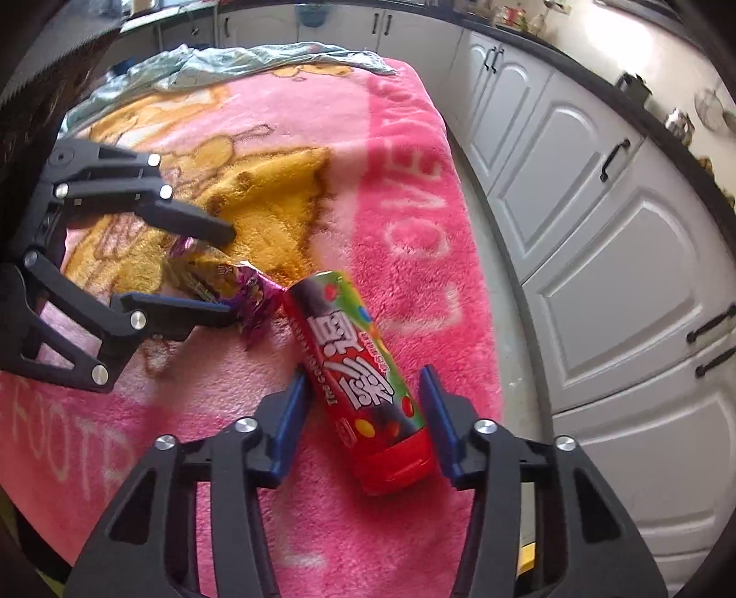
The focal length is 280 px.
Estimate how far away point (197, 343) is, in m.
0.118
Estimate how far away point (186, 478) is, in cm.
5.9
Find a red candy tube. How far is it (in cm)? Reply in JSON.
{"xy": [376, 418], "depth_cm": 9.1}
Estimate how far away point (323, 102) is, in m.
0.250
